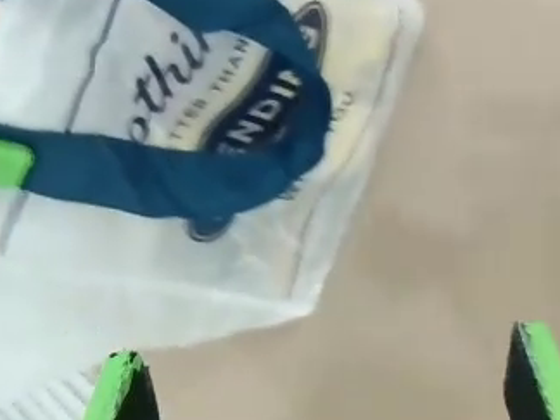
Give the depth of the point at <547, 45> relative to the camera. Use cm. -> 41.2
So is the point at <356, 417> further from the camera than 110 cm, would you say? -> No.
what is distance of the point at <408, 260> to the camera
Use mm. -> 450
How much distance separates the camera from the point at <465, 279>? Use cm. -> 43.6
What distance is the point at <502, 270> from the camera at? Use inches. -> 16.9
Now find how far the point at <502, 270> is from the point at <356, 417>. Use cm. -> 15.6
